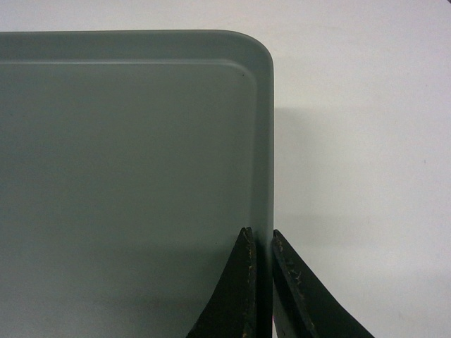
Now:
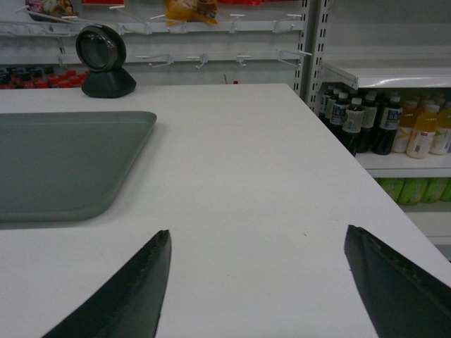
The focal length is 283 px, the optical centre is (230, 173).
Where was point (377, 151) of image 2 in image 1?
out of view
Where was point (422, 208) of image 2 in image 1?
out of view
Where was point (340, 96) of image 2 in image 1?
out of view
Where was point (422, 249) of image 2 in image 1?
out of view
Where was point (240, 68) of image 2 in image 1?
out of view
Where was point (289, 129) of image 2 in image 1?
[415, 32]
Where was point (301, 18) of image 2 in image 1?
out of view
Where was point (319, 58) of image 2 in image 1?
out of view
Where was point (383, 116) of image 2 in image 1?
out of view
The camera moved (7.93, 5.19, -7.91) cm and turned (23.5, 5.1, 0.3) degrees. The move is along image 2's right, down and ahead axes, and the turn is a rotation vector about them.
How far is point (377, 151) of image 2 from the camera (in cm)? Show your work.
Match in image 1: out of view, so can't triangulate
Depth ≈ 101.9 cm
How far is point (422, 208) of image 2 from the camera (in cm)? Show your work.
Match in image 1: out of view, so can't triangulate
Depth ≈ 117.4 cm
